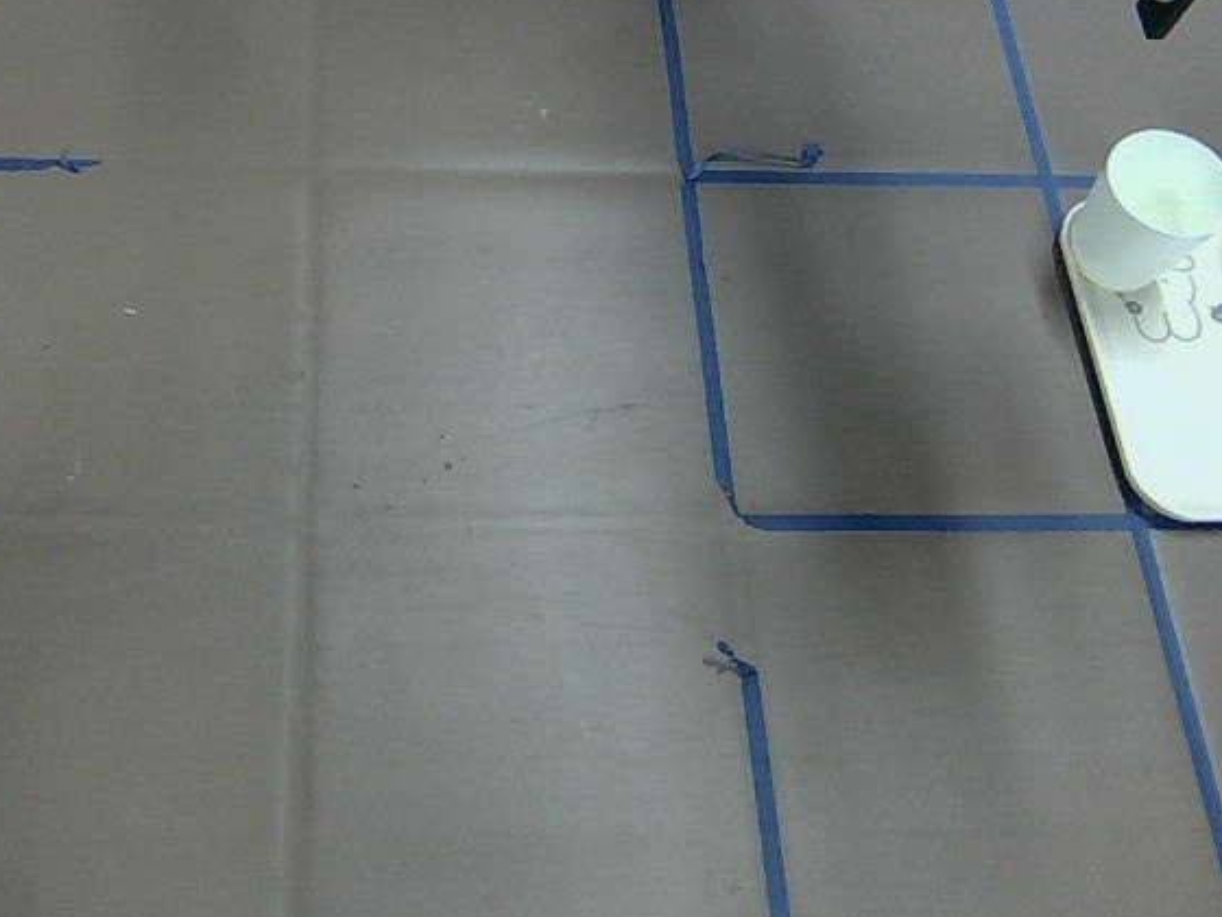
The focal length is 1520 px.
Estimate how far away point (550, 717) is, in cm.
80.5
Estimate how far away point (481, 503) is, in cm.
86.7
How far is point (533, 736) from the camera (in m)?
0.80
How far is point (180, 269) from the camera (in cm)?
93.7
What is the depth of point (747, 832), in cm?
78.2
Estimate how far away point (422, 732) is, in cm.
79.8
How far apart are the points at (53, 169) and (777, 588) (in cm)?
50.8
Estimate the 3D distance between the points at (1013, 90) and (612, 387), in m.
0.37
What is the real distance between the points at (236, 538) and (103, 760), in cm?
13.6
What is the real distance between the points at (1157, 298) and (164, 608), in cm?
63.3
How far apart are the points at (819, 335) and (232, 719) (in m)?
0.42
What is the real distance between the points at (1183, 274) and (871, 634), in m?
0.33
